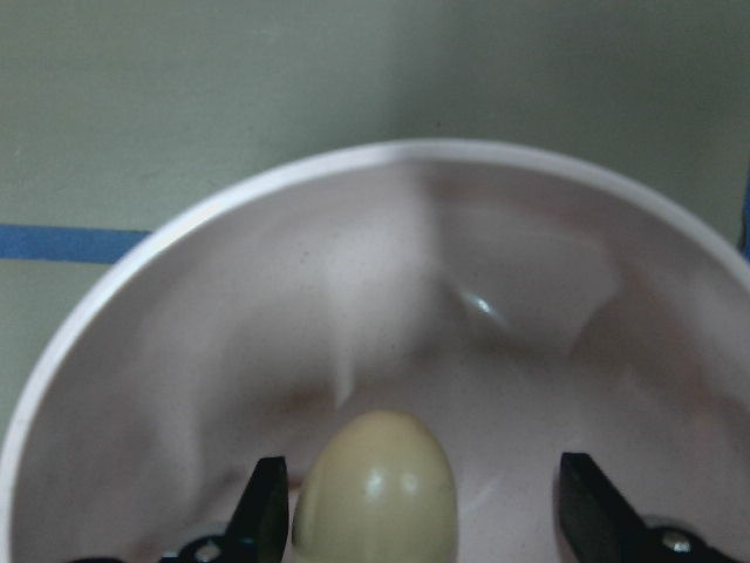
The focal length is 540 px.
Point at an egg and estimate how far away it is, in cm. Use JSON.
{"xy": [372, 486], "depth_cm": 12.8}
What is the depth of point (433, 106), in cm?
15.1
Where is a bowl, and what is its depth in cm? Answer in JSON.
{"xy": [410, 151], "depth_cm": 13.3}
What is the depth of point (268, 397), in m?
0.156
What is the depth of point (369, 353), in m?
0.158
